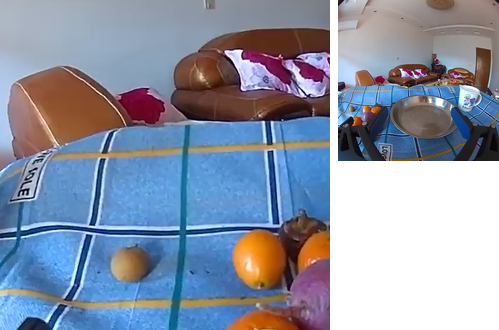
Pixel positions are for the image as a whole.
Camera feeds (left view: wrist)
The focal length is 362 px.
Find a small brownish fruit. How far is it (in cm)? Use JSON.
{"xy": [130, 262], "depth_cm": 25.2}
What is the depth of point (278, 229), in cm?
29.5
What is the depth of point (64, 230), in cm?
29.7
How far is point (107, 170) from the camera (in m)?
0.33
